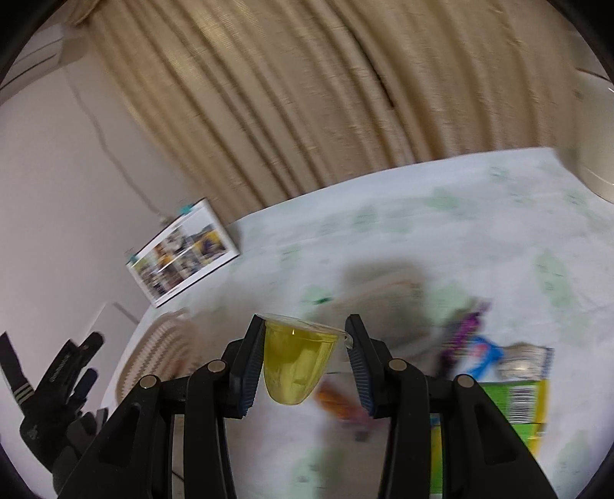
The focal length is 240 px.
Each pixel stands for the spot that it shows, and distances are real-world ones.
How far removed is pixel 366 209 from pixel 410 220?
85mm

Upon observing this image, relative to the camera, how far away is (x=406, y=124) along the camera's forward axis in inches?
25.41

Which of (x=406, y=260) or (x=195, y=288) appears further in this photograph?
(x=195, y=288)

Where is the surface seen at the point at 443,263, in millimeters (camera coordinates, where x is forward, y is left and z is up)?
(224, -149, -3)

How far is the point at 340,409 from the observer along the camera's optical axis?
166 mm

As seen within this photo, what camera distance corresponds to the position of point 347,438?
0.15 metres

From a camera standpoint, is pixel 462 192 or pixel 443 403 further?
pixel 462 192

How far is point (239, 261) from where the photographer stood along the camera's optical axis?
0.46m

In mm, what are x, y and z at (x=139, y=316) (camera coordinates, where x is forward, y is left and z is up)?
(846, 745, -250)

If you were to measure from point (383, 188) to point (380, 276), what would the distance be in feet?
0.59

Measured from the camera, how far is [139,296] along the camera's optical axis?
2.834 ft

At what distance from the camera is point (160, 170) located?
99.0cm

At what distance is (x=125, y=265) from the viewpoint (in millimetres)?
828

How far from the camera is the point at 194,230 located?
458 mm

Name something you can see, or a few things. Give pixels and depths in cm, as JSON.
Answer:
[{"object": "yellow jelly cup", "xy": [297, 363], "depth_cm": 10.2}]

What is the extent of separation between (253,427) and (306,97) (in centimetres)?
89.6

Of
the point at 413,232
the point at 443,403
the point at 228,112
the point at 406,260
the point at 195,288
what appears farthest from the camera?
the point at 228,112

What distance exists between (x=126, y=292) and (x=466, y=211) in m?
1.16
